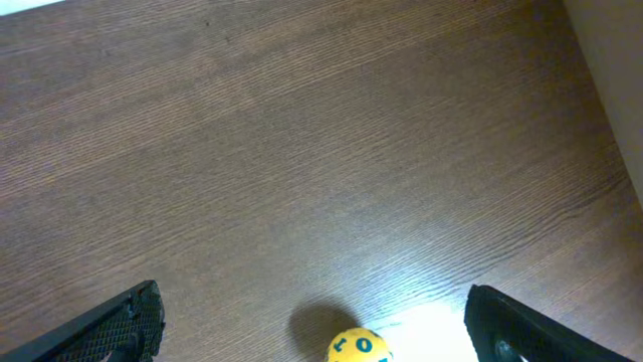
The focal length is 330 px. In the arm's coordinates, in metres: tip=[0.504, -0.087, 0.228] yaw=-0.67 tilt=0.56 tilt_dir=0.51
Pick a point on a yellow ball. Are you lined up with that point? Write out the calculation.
Yellow ball: pixel (358, 346)
Spot straight below the gripper: (264, 234)
Error right in the image ~ 0.078 m
Error up in the image ~ -0.094 m
Image right, in the arm's axes = (cos(yaw), sin(yaw)) = (cos(-0.67), sin(-0.67)) = (0.784, -0.621)
Image up, in the arm's axes = (-sin(yaw), cos(yaw)) = (0.621, 0.784)
Move = error right * image right + error up * image up = 0.078 * (0.784, -0.621) + (-0.094) * (0.621, 0.784) = (0.003, -0.122) m
Goal = tip + move = (0.504, -0.087) + (0.003, -0.122) = (0.507, -0.209) m
Length of the move = sqrt(0.003**2 + (-0.122)**2) = 0.122 m
Lined up (within 0.02 m)? 0.122 >= 0.02, so no
